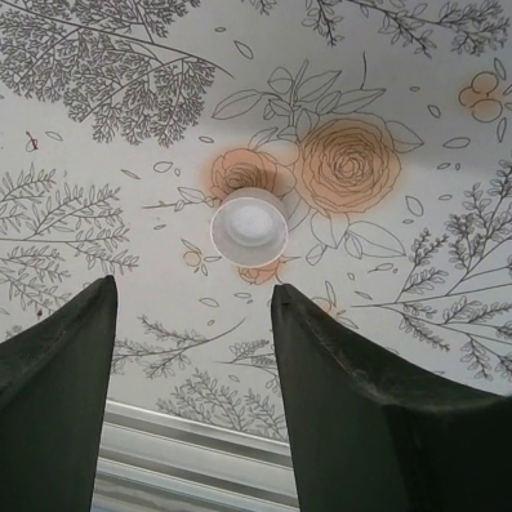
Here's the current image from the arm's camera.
If the screen darkens row by row starting at the top, which of the white bottle cap seen at <249, 227> or the aluminium rail seen at <197, 462> goes dark first?

the white bottle cap

Zoomed in at the top of this image and scrolling down, which of the aluminium rail seen at <197, 462> or the white bottle cap seen at <249, 227> comes into view first?

the white bottle cap

